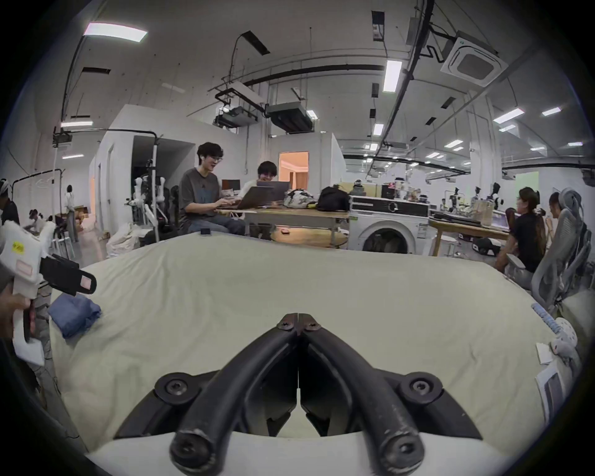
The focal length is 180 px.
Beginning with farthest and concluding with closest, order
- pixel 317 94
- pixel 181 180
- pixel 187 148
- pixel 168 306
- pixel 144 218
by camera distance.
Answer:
pixel 317 94 → pixel 187 148 → pixel 144 218 → pixel 181 180 → pixel 168 306

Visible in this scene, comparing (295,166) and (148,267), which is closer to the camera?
(148,267)

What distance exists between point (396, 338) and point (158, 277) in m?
0.729

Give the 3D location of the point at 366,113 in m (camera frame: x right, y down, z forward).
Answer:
(3.093, -5.569, 6.228)

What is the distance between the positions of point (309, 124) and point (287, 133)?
919mm

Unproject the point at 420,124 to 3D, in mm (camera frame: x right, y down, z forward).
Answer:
(5779, -5376, 5810)

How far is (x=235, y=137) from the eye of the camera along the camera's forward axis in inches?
207.37

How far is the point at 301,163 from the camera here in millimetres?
6206

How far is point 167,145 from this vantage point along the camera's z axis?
11.574 feet

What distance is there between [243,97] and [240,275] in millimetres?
5064

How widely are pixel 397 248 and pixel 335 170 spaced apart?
19.405 feet

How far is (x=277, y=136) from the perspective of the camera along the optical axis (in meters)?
5.836

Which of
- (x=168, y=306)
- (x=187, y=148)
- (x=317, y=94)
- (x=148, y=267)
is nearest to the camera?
(x=168, y=306)

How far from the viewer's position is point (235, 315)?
371 mm

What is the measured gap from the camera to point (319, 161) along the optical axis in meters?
5.735

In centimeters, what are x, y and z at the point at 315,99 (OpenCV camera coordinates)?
(72.0, -568.7, 572.3)

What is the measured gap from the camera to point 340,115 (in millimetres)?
6683

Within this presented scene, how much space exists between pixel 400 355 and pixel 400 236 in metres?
1.061

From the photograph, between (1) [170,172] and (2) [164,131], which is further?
(1) [170,172]

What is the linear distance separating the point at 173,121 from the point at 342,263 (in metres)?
5.113

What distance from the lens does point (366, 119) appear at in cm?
663.4

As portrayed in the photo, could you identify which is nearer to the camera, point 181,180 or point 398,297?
point 398,297

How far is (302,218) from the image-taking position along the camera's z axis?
112.3 centimetres
